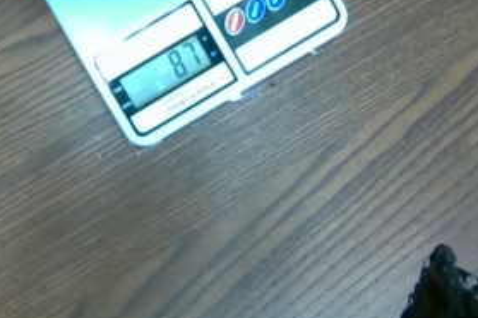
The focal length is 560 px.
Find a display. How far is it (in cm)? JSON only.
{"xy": [180, 62], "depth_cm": 33.2}
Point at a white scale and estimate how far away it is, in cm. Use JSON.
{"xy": [187, 21], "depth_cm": 33.1}
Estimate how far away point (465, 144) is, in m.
0.344
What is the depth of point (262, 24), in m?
0.332
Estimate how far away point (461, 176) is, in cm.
34.2
